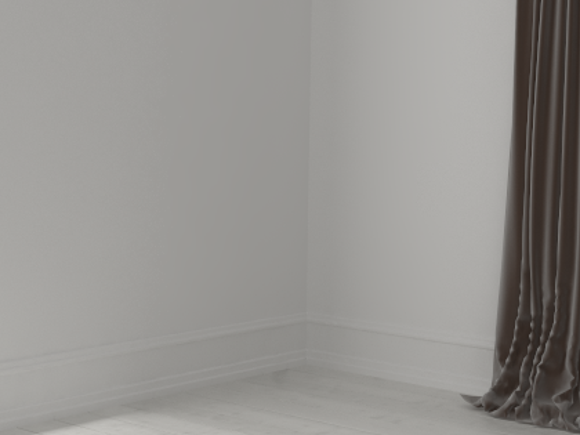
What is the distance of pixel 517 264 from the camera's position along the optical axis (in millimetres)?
4268

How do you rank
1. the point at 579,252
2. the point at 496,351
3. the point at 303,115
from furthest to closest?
1. the point at 303,115
2. the point at 496,351
3. the point at 579,252

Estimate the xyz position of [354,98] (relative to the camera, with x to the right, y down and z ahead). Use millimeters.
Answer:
(256, -472, 4841)

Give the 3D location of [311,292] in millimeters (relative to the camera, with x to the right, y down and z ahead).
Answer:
(89, 303, 5037)

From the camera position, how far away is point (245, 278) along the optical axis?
4.77 metres

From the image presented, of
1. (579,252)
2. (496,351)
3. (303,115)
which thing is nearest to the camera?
(579,252)

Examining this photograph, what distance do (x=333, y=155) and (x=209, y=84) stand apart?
2.13 feet

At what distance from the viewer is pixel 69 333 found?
13.6 feet

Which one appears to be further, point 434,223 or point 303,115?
point 303,115

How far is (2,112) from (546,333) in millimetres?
1953

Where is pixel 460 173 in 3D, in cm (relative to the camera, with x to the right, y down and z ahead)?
(63, -16, 453)

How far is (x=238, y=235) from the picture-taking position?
15.5ft

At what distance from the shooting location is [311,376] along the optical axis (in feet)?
15.8

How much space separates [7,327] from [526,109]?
1878mm

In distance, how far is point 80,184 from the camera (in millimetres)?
4135

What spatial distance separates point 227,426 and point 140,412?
35 cm

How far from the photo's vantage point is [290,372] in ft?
16.0

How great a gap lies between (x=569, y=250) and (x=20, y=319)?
182 centimetres

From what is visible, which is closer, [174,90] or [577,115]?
[577,115]

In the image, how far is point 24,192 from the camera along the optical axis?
3.96 m

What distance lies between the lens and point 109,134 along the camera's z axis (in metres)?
4.21

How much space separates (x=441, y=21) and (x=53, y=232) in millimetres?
1631

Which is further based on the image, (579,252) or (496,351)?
(496,351)
